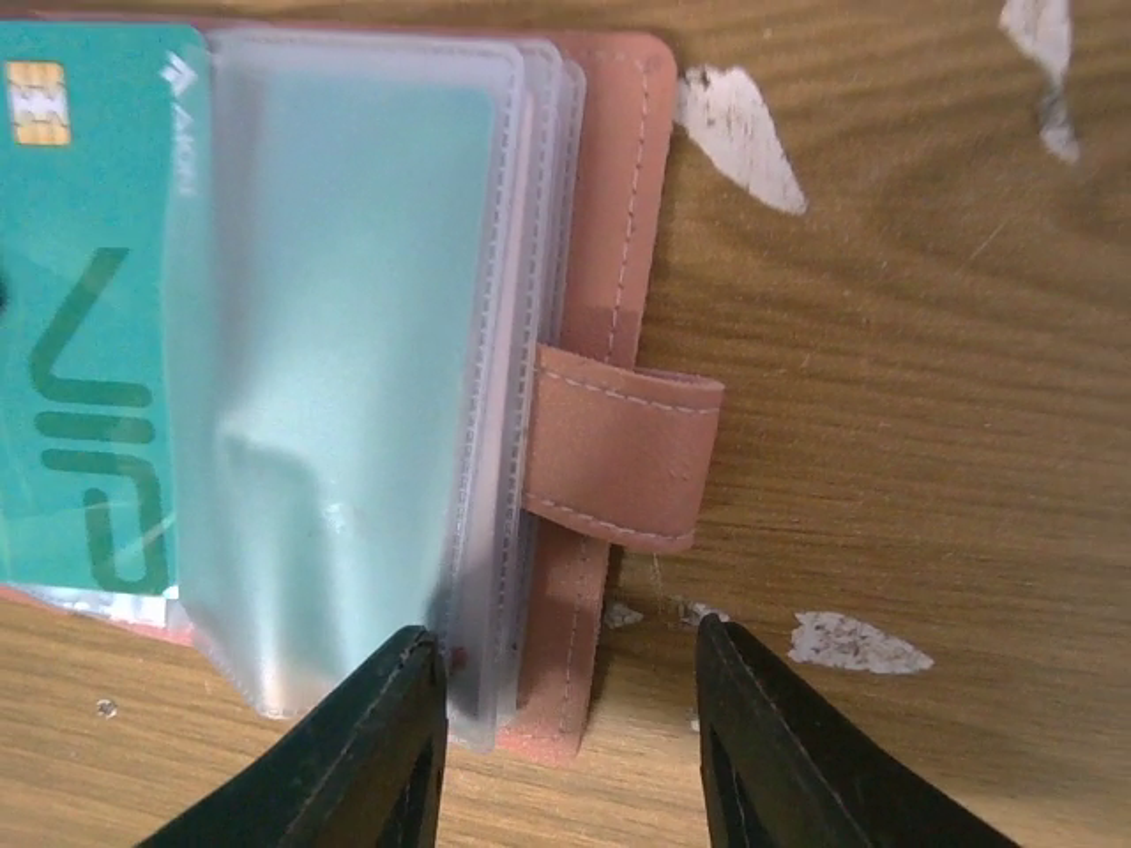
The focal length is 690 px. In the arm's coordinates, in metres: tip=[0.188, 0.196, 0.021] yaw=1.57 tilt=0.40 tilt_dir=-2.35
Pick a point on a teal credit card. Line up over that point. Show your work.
Teal credit card: pixel (108, 101)
Spot straight below the gripper: (586, 638)
Error right in the picture: about -0.065 m
Error up in the picture: about 0.078 m
Picture right, in the arm's axes = (cos(yaw), sin(yaw)) = (cos(1.57), sin(1.57)) = (0.001, 1.000)
Picture up, in the arm's axes = (-sin(yaw), cos(yaw)) = (-1.000, 0.001)
Move = error right * picture right + error up * picture up = -0.065 * (0.001, 1.000) + 0.078 * (-1.000, 0.001) = (-0.078, -0.065) m
Target = tip + move = (0.188, 0.196) + (-0.078, -0.065) = (0.110, 0.131) m
Distance to move = sqrt((-0.078)^2 + (-0.065)^2) = 0.102 m
Already lined up (within 0.02 m)? 0.102 >= 0.02, so no
